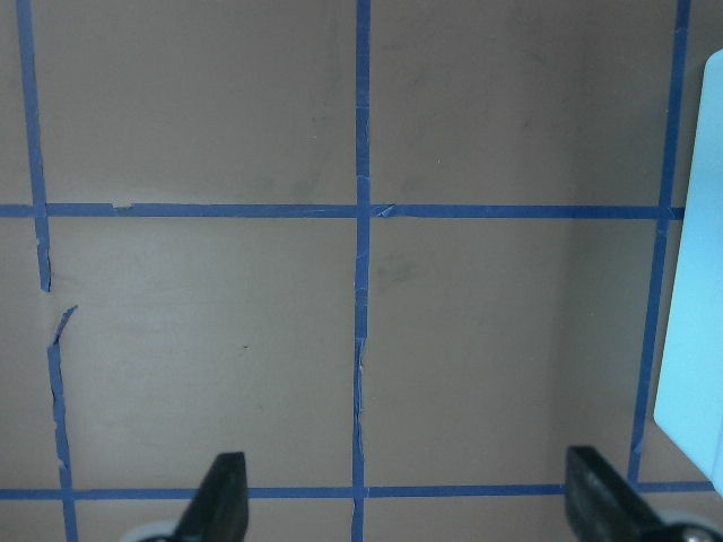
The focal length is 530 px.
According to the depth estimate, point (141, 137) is 39.1 cm from the camera.
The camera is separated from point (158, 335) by 42.0 cm.
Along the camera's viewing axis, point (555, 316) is 42.7 cm out.
